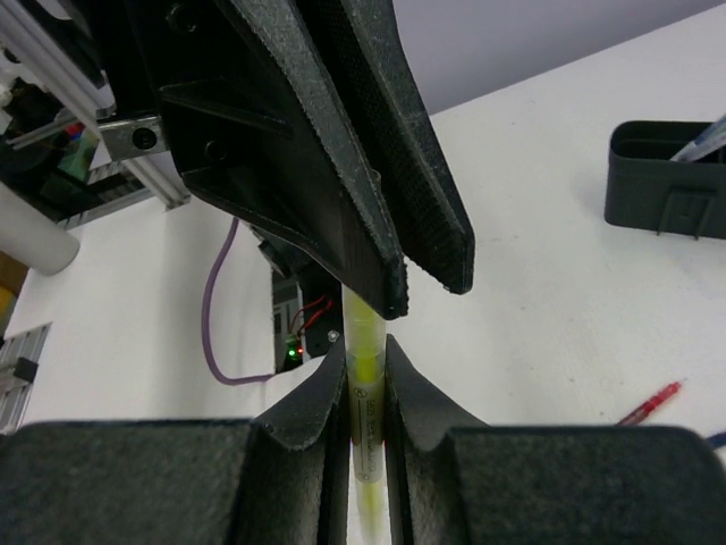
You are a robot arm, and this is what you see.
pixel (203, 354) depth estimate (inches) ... 21.9
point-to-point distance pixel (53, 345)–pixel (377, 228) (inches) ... 30.0
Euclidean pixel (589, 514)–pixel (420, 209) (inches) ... 2.5
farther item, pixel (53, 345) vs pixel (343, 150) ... pixel (53, 345)
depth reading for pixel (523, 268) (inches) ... 19.1
